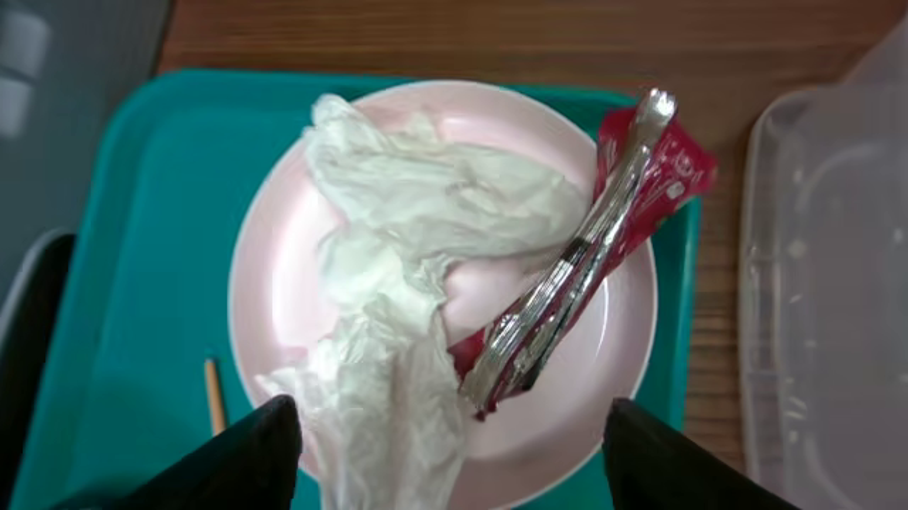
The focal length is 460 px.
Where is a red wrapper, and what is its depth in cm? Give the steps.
Location: (623, 213)
Endpoints: (459, 376), (679, 126)
Apparent span = √((679 - 459)² + (376 - 126)²) = 333 px
Physical span ≈ 12.8 cm
Depth = focal length · physical span / apparent span = 460 · 12.8 / 333 = 17.7 cm
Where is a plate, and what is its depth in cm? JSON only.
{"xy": [284, 284], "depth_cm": 22.3}
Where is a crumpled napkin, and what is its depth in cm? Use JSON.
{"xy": [412, 242], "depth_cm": 19.6}
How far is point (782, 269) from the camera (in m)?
0.188
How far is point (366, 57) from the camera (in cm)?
25.0
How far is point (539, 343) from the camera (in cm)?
15.7
